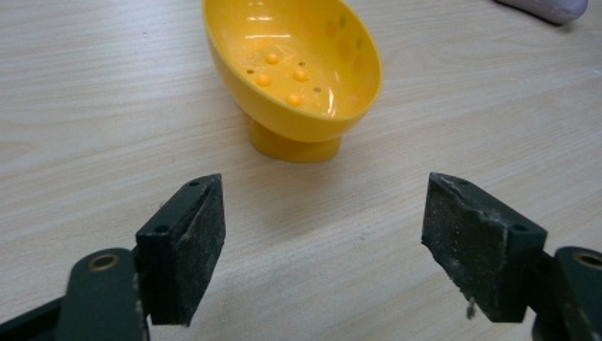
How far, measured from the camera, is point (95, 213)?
0.14 m

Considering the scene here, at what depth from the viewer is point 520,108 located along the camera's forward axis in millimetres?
234

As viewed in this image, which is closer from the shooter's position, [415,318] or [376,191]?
[415,318]

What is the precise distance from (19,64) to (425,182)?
0.25m

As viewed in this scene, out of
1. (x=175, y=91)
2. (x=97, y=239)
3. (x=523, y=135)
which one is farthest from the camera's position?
(x=523, y=135)

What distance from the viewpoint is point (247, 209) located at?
0.15 metres

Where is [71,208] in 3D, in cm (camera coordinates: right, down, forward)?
(-10.2, 1.7, 13.6)

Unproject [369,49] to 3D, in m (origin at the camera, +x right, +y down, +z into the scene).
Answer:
(0.034, -0.060, 0.151)

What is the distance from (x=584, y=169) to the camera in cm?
20.5

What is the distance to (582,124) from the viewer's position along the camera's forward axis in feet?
0.77

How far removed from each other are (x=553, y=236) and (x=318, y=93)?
15.2 cm

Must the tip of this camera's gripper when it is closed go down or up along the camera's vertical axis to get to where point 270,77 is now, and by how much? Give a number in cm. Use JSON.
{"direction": "up", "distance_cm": 5.9}

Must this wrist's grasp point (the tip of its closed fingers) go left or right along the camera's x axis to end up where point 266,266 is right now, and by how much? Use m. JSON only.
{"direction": "left", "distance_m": 0.025}

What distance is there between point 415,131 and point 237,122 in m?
0.11

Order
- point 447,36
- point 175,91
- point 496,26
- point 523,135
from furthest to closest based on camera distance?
1. point 496,26
2. point 447,36
3. point 523,135
4. point 175,91

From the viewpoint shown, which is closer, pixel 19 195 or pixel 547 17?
pixel 19 195

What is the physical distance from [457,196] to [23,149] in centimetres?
18.9

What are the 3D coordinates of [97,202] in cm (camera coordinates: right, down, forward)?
(-9.3, 1.4, 13.9)

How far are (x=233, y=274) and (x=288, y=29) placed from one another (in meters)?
0.14

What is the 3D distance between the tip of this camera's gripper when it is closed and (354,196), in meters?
0.05

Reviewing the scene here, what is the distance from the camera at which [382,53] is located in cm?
24.9

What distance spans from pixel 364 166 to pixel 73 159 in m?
0.15

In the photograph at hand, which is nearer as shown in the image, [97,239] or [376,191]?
[97,239]

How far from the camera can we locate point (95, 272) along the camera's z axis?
6.1 cm

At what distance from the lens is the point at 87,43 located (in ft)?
0.66

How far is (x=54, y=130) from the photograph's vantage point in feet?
0.52

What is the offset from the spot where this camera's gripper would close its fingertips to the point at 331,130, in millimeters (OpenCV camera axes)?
(3, -24, 15)
